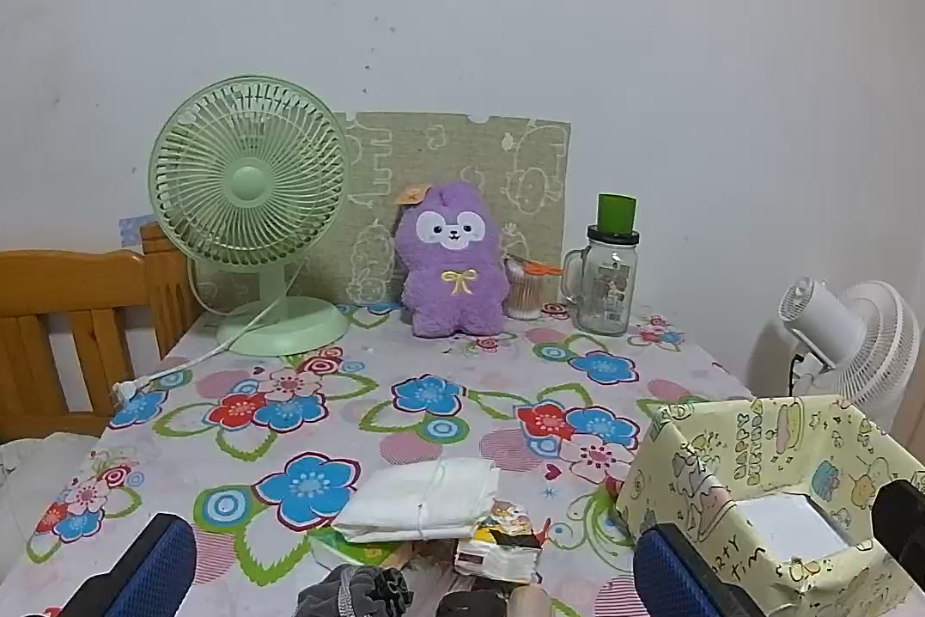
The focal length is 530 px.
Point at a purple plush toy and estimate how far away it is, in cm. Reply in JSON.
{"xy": [454, 261], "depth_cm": 66.4}
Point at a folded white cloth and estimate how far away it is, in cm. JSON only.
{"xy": [420, 498], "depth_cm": 30.4}
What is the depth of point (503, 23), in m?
0.640
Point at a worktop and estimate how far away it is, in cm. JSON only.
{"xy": [319, 438], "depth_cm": 46.8}
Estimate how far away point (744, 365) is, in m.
0.903
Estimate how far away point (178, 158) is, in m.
0.485
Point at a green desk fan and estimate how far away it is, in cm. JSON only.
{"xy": [252, 196], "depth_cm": 50.3}
